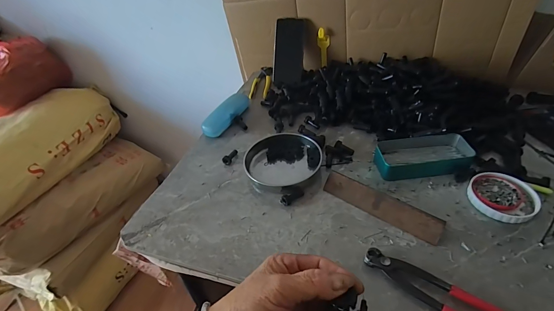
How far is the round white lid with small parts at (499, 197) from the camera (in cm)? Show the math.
Edge pixels: (469, 182), (540, 210)
Actual size parallel to the image plane ~ 11.7 cm
Size in the image = sqrt((540 - 469)**2 + (210 - 182)**2) = 76 px
Focal length ~ 290 px
Distance from the camera = focal length * actual size / size in the image = 290 * 11.7 / 76 = 44.6 cm
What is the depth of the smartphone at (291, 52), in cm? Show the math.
Edge pixels: (291, 17), (286, 83)
Actual size parallel to the image plane ~ 17.5 cm
Size in the image = sqrt((291 - 286)**2 + (83 - 17)**2) = 66 px
Distance from the camera = focal length * actual size / size in the image = 290 * 17.5 / 66 = 76.9 cm
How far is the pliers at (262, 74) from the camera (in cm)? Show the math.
Edge pixels: (262, 67), (252, 98)
Actual size parallel to the image plane ~ 8.9 cm
Size in the image = sqrt((262 - 252)**2 + (98 - 67)**2) = 33 px
Distance from the camera = focal length * actual size / size in the image = 290 * 8.9 / 33 = 78.2 cm
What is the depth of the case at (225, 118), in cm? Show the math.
Edge pixels: (204, 135), (245, 95)
Actual size parallel to the image plane ~ 13.1 cm
Size in the image = sqrt((245 - 204)**2 + (135 - 95)**2) = 57 px
Distance from the camera = focal length * actual size / size in the image = 290 * 13.1 / 57 = 66.6 cm
